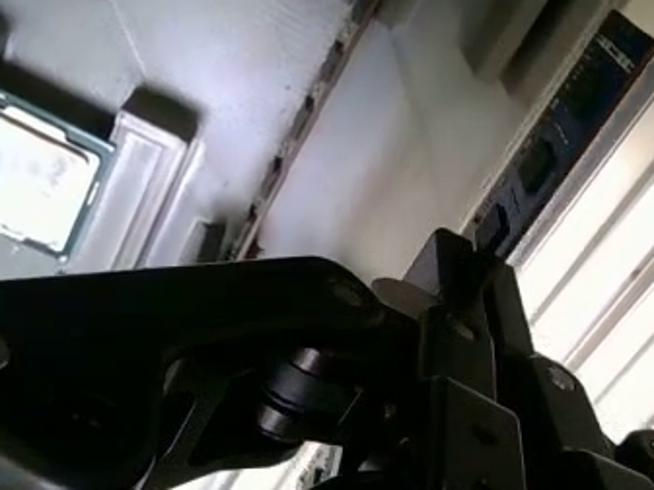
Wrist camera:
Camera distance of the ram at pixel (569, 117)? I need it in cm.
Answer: It's 13.5 centimetres away.
